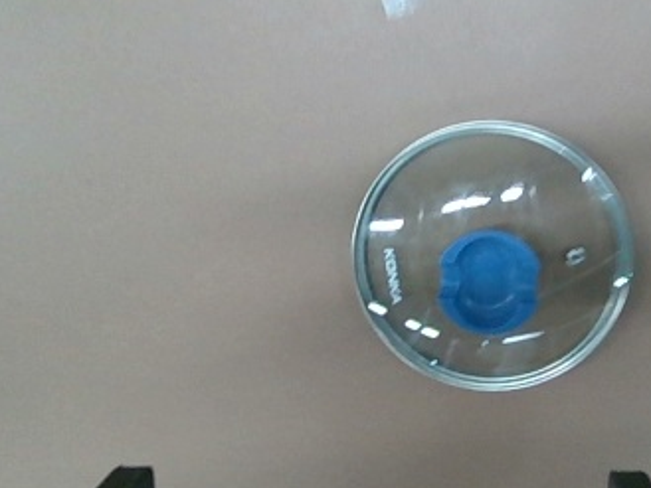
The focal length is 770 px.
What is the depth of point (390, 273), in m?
0.48
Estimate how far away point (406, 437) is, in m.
0.50
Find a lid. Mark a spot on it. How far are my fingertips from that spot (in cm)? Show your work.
Where the fingertips would meet: pixel (385, 485), depth ≈ 16.4 cm
Lid: pixel (491, 236), depth ≈ 44.0 cm
Forward = object depth - fingertip depth = 44.0 - 16.4 = 27.6 cm
Right of the fingertips ≈ 4.4 cm
Down from the fingertips ≈ -3.9 cm
Straight-line distance = √(forward² + right² + down²) = √(27.6² + 4.4² + (-3.9)²) = 28.2 cm
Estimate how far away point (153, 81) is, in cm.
46.4
